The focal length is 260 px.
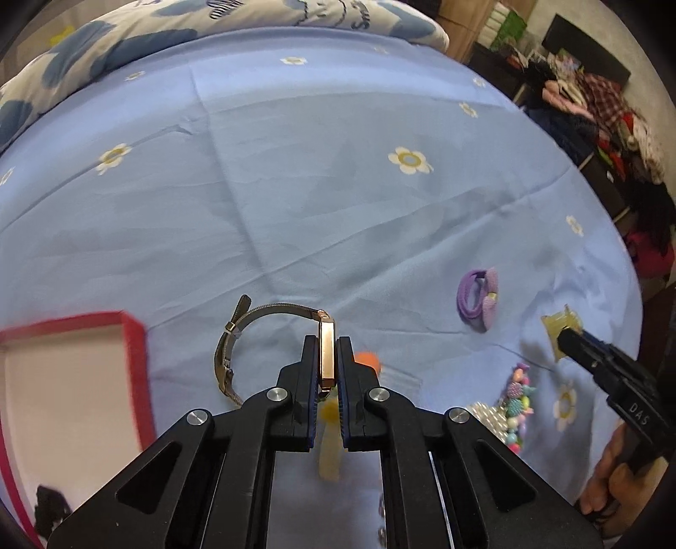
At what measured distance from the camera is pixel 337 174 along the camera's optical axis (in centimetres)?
21.9

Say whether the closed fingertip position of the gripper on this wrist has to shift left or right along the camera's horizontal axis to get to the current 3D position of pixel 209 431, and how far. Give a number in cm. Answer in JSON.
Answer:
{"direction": "left", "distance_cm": 3.4}

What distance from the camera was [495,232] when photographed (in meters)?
0.23

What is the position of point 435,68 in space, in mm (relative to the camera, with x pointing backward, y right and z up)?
(-490, 299, 570)

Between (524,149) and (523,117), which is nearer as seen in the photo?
(524,149)

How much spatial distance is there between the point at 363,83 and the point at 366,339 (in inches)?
15.43

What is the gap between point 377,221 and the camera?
204mm

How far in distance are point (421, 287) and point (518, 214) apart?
201 mm

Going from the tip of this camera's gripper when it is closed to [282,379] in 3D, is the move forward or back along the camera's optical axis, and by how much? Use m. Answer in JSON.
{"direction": "back", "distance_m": 0.040}

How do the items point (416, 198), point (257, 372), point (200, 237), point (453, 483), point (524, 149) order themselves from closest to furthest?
point (453, 483) < point (257, 372) < point (200, 237) < point (416, 198) < point (524, 149)

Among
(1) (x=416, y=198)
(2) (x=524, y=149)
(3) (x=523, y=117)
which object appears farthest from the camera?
(3) (x=523, y=117)

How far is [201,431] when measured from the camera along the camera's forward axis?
0.06 metres

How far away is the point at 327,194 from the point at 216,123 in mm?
157

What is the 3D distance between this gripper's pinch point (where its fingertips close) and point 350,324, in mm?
37

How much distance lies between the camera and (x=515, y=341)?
0.571 feet

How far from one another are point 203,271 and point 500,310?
23.4 cm

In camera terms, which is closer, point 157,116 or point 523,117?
point 157,116

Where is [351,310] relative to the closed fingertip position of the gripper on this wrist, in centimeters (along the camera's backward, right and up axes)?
(-3.8, 1.7, 1.4)

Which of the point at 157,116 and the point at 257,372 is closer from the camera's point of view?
the point at 257,372

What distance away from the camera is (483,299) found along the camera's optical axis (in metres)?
0.17

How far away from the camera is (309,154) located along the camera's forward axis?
225mm

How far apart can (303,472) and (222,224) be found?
6.85 inches

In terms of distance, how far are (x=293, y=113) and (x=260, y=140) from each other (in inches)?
2.66

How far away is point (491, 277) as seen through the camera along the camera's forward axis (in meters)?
0.18

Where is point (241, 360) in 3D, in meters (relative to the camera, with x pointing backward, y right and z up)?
(-0.143, -0.050, -0.049)

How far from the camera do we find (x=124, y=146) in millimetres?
201

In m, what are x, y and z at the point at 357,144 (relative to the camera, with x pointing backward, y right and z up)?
(-0.245, 0.033, 0.139)
